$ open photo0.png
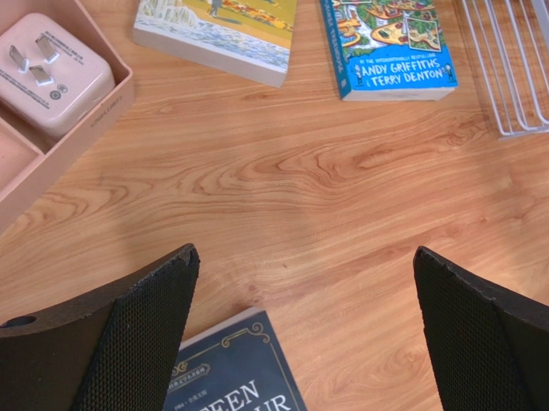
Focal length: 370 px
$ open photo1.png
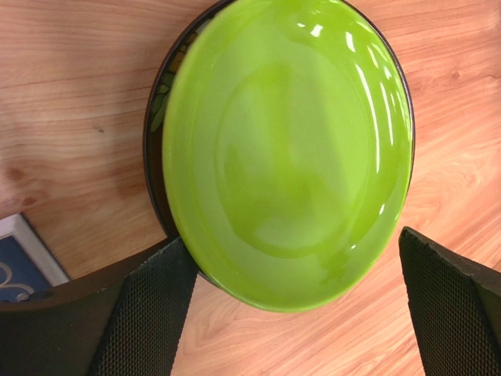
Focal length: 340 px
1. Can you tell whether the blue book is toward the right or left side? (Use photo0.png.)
right
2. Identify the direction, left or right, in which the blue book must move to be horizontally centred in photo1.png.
right
